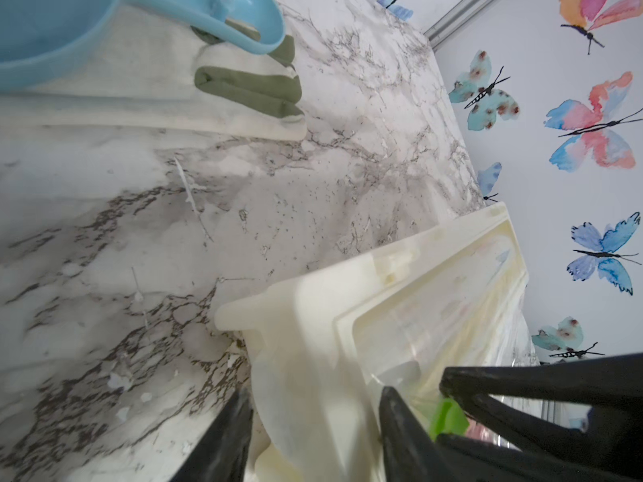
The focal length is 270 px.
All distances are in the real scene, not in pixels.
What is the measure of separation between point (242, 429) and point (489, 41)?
0.768 meters

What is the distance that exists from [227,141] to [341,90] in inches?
6.66

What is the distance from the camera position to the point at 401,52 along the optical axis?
0.452m

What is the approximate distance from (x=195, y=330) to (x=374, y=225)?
0.189 metres

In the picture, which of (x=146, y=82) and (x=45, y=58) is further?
(x=146, y=82)

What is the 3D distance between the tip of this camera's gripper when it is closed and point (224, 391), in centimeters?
6.5

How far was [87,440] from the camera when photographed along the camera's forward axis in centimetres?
9.7

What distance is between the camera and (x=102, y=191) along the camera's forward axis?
0.391 ft

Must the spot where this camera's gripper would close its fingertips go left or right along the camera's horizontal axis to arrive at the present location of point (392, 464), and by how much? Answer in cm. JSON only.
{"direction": "right", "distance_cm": 2.0}

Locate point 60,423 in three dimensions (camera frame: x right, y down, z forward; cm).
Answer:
(-9.6, 6.2, 9.3)

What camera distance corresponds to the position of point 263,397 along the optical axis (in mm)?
108

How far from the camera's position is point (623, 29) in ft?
1.570

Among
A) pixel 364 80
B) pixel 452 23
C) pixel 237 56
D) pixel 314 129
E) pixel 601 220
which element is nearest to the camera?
pixel 237 56

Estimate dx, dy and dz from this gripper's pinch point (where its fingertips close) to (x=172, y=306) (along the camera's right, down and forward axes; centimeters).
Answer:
(-6.9, -2.2, 3.4)

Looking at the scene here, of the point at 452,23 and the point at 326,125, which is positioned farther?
the point at 452,23

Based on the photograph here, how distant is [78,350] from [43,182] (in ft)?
0.214

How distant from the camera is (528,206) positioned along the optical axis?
60.5 cm

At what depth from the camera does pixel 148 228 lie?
12.9 centimetres

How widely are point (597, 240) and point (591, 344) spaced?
20.8 centimetres

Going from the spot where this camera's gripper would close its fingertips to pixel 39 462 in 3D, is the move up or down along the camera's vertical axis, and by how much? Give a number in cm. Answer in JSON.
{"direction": "down", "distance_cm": 2.0}

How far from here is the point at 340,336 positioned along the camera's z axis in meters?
0.096

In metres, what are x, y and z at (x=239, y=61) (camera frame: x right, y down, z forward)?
(-0.054, -0.111, 0.178)

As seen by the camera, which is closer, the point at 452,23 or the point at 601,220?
the point at 601,220

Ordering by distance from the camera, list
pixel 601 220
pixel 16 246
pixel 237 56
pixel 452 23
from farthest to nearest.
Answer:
pixel 452 23 → pixel 601 220 → pixel 237 56 → pixel 16 246

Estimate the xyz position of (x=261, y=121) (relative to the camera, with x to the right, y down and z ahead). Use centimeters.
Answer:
(-4.1, -7.6, 18.3)

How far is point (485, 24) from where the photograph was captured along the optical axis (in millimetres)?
584

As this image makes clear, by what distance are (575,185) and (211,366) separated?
71.2cm
